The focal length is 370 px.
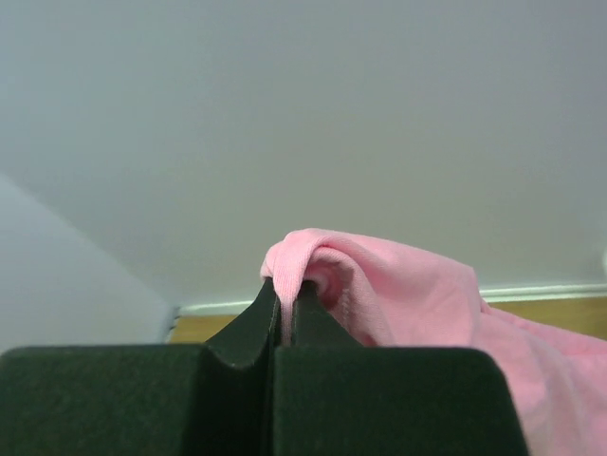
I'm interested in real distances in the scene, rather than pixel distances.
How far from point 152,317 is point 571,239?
906mm

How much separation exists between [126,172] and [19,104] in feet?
0.563

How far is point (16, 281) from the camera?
685 mm

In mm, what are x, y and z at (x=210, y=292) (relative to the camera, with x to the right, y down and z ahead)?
(-231, 149, 896)

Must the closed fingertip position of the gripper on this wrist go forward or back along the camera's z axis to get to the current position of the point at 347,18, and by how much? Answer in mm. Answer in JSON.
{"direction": "forward", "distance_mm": 225}

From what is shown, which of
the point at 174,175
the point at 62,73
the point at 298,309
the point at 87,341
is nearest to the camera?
the point at 298,309

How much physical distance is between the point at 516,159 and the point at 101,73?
0.540 m

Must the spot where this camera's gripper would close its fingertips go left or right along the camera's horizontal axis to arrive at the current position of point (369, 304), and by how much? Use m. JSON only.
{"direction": "right", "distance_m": 0.031}

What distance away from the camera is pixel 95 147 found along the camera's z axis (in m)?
0.590

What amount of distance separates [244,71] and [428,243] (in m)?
0.382

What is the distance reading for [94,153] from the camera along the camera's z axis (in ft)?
1.971

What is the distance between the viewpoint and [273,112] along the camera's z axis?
18.74 inches

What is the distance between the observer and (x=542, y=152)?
0.443 metres

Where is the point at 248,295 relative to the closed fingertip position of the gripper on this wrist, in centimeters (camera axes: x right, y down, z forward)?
(-12.9, 13.4, 72.0)

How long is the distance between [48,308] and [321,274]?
795mm

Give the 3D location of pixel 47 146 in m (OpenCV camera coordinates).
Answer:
(-0.427, -0.137, 0.609)

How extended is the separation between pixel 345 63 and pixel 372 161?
14.0 cm

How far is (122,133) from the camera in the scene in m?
0.555

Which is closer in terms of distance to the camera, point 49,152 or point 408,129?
point 408,129

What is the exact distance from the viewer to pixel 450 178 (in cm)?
49.9

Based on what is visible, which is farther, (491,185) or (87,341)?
(87,341)

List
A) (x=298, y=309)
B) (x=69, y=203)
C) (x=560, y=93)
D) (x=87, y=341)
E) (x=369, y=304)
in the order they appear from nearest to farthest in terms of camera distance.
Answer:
1. (x=298, y=309)
2. (x=369, y=304)
3. (x=560, y=93)
4. (x=69, y=203)
5. (x=87, y=341)

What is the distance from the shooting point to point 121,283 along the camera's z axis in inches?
34.69

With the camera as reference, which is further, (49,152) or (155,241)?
(155,241)

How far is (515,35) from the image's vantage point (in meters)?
0.355

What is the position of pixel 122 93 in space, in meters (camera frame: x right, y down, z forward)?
(-0.248, -0.184, 0.499)

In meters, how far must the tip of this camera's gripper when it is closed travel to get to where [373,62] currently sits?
0.333
